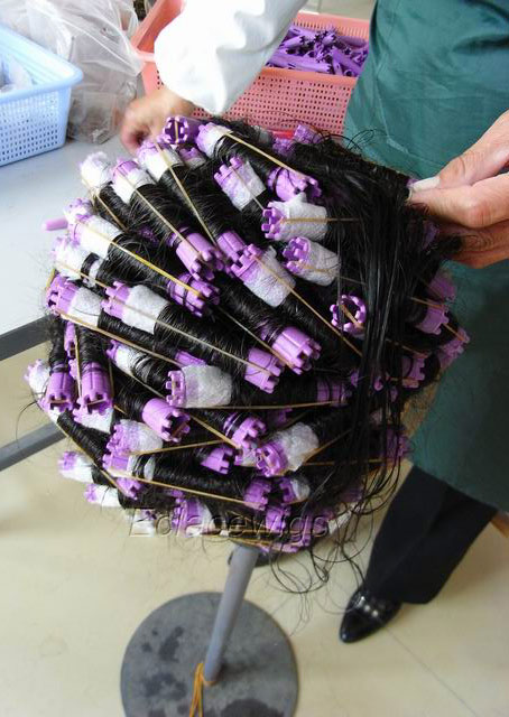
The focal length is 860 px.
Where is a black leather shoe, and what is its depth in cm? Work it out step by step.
Location: (366, 615)
Opposite edges: (340, 633), (390, 601)
Apparent span = √((390 - 340)² + (633 - 601)²) = 59 px
Physical span ≈ 14.0 cm
Depth = focal length × physical span / apparent span = 860 × 14.0 / 59 = 204.1 cm
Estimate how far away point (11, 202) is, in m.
1.753
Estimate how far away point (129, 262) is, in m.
1.112
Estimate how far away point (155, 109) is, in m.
1.393
